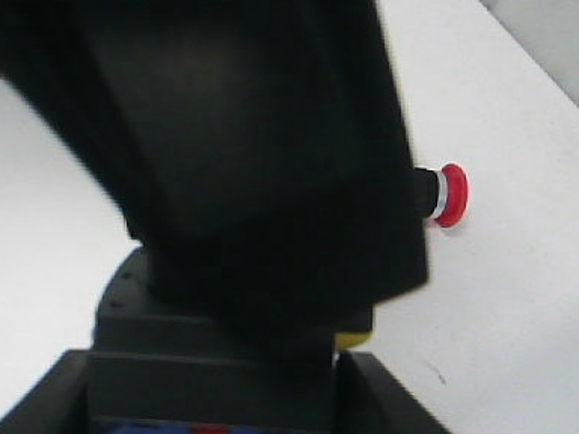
In camera coordinates, the point at (100, 312) has a depth of 100 millimeters.
In camera coordinates, the point at (367, 133) has a depth of 67 millimeters.
In camera coordinates, the point at (469, 350) has a depth of 430 millimeters.
In camera coordinates, the point at (300, 294) has a depth of 78 millimeters.
In camera coordinates, the point at (11, 222) has a depth of 369 millimeters.
In camera coordinates, the point at (143, 55) has a depth of 59 millimeters.
The direct distance between the point at (367, 133) and the point at (100, 312) works out to 51 millimeters.
